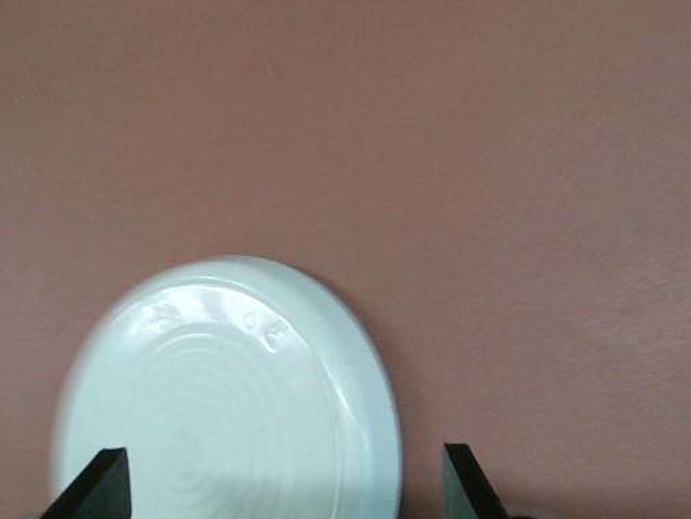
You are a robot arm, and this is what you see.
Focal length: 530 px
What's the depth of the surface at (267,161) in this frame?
Roughly 28.0 centimetres.
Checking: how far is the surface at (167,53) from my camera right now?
It's roughly 33.6 centimetres from the lens.
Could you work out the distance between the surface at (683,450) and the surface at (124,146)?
Around 32.4 centimetres, point to point.
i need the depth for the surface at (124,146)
It's about 32.9 centimetres away.
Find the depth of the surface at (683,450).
17.7 centimetres from the camera.
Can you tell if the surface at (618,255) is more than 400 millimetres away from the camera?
no
